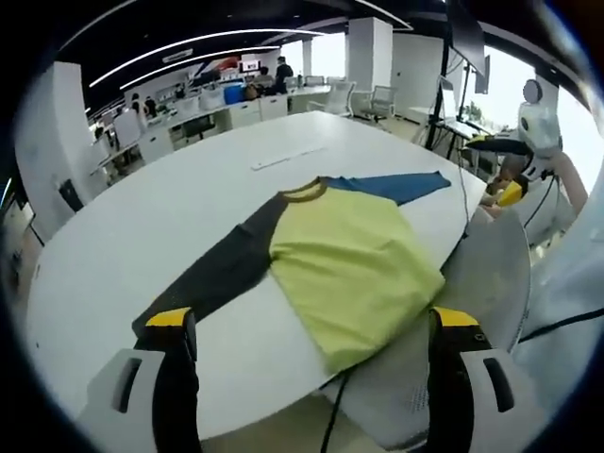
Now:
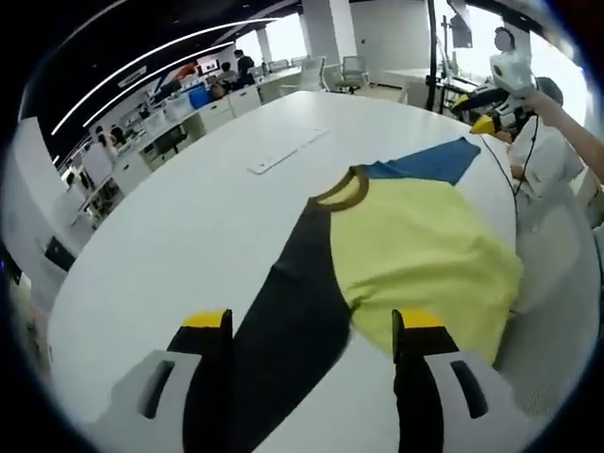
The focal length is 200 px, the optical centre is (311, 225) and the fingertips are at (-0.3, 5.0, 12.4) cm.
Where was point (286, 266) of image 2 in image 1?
[246, 227]
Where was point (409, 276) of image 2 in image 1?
[320, 250]
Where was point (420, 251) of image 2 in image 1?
[339, 238]
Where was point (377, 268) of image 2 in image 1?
[299, 239]
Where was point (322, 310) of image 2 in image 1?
[255, 256]
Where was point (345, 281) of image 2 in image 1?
[275, 241]
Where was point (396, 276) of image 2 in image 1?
[311, 247]
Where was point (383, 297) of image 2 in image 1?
[296, 257]
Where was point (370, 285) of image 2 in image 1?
[289, 247]
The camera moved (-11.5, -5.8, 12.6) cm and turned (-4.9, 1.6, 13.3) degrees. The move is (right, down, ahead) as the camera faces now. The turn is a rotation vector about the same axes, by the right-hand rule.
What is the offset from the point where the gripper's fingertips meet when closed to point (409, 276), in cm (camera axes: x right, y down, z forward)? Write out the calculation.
In image 1: (320, 250)
Lens distortion: too large to triangulate
Depth by eye ≈ 23.7 cm
Right of the camera ≈ 12.9 cm
Down from the camera ≈ 6.8 cm
From the fingertips = (right, down, depth) - fingertips = (12.9, 6.8, 23.7) - (-0.3, 5.0, 12.4) = (13.2, 1.8, 11.3) cm
Is that point where the fingertips would close? no
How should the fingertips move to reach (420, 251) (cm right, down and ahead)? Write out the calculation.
In image 1: (339, 238)
Lens distortion: too large to triangulate
Depth by eye ≈ 25.8 cm
Right of the camera ≈ 15.7 cm
Down from the camera ≈ 3.8 cm
From the fingertips = (right, down, depth) - fingertips = (15.7, 3.8, 25.8) - (-0.3, 5.0, 12.4) = (16.0, -1.2, 13.4) cm
Is that point where the fingertips would close? no
